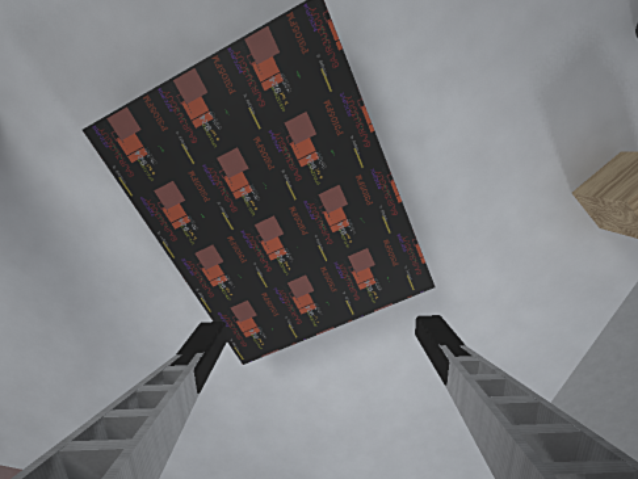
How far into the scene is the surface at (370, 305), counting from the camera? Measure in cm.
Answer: 26.7
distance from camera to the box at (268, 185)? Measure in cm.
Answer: 23.5
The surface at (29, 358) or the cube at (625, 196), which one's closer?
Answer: cube at (625, 196)
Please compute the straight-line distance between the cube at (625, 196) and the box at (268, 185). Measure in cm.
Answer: 30.1
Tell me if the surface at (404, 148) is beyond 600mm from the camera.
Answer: No.
